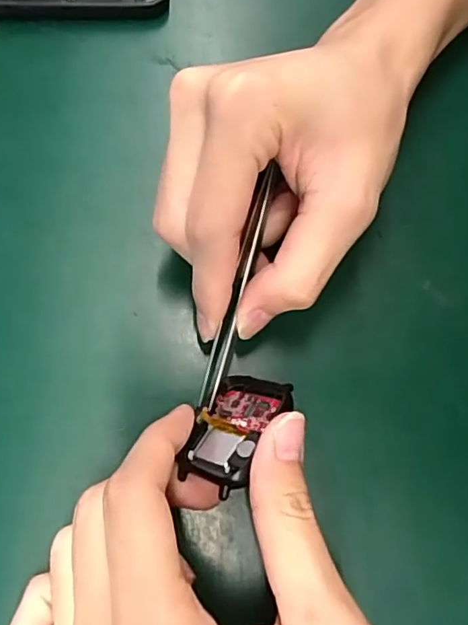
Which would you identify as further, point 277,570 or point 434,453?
point 434,453

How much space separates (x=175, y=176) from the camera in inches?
7.73

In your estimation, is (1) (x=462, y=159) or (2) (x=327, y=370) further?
(1) (x=462, y=159)

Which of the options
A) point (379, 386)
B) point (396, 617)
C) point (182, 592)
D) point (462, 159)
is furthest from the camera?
point (462, 159)

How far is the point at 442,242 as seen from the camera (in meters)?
0.257

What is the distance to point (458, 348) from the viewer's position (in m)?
0.244

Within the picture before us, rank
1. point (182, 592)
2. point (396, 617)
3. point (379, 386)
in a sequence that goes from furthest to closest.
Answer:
point (379, 386) > point (396, 617) > point (182, 592)

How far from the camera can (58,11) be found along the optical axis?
0.897 feet

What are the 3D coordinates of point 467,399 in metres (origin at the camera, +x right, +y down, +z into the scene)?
(0.097, 0.034, 0.238)

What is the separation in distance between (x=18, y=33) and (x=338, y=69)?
193 millimetres

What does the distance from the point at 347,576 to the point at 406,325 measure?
10.2 centimetres

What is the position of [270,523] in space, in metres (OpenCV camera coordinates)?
(0.011, 0.065, 0.180)

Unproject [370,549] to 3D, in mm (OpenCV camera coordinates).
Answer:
(50, 87, 218)

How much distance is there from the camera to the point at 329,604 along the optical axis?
167 millimetres

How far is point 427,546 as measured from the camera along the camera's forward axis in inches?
8.66

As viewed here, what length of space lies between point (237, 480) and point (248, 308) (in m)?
0.062

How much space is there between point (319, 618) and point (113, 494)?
6.9 cm

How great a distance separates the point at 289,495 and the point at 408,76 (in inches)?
6.80

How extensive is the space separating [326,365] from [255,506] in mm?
76

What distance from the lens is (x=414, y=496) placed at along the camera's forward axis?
226 mm

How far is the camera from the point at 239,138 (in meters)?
0.176

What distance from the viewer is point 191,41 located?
0.280m

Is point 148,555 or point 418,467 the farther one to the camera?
point 418,467
